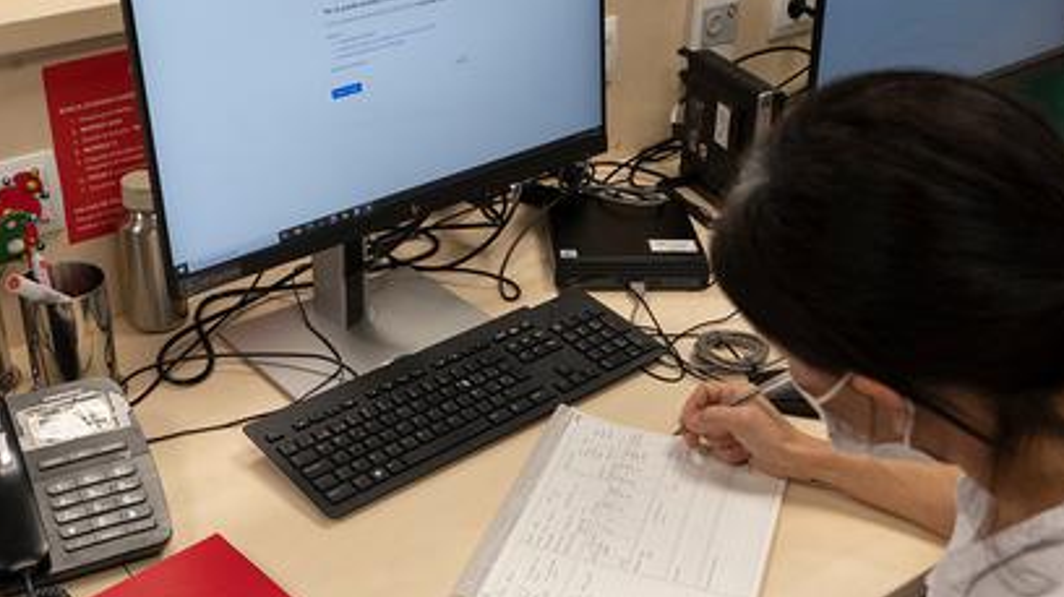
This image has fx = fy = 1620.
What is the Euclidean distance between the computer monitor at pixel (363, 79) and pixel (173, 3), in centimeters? approximately 21.0 centimeters
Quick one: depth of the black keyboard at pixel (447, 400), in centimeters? approximately 153.2 centimeters
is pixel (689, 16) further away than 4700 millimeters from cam no
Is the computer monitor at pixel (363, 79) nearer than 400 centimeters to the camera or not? yes
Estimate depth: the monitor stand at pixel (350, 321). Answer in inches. approximately 65.5 inches
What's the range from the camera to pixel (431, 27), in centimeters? approximately 156.0 centimeters
